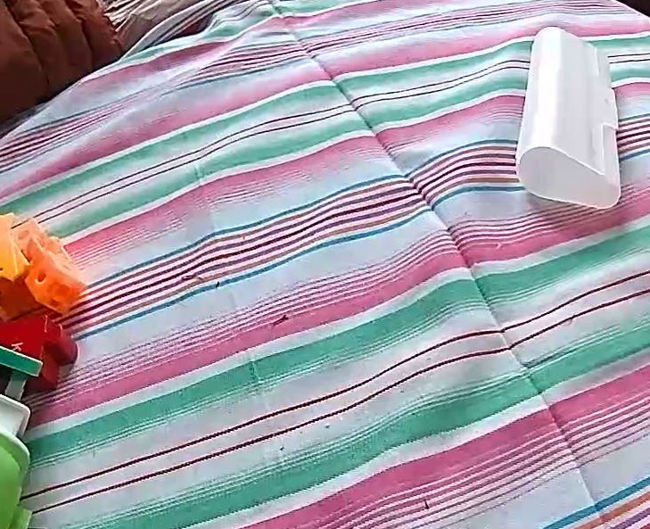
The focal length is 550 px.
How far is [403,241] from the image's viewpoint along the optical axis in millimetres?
241

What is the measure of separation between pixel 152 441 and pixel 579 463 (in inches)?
6.08

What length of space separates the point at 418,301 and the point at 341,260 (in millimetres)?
39

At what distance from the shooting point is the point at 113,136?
334 mm

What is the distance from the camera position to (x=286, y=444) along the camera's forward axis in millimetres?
182

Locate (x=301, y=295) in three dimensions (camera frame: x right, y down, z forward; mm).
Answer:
(-10, 13, 227)

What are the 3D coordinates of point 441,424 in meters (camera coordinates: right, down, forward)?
(0.041, 0.053, 0.179)

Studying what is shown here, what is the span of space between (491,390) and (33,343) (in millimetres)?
186

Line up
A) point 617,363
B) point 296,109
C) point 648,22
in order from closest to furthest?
point 617,363 < point 296,109 < point 648,22

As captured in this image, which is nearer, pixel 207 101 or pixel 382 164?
pixel 382 164

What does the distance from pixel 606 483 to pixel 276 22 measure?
1.257 ft

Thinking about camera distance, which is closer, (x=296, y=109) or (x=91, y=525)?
(x=91, y=525)

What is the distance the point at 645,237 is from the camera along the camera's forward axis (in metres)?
0.232

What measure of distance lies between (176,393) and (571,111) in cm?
23.6

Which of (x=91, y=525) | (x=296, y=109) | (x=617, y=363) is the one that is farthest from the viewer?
(x=296, y=109)

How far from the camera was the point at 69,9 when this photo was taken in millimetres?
418

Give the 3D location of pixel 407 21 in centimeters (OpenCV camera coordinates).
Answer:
(6.9, -19.2, 39.9)

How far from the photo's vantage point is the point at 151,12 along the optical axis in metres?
0.470

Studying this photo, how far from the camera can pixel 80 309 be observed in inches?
9.45

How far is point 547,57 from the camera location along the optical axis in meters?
0.302

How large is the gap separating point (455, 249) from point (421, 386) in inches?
2.71

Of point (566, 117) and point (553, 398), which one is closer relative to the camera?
point (553, 398)

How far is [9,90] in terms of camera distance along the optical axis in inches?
14.86
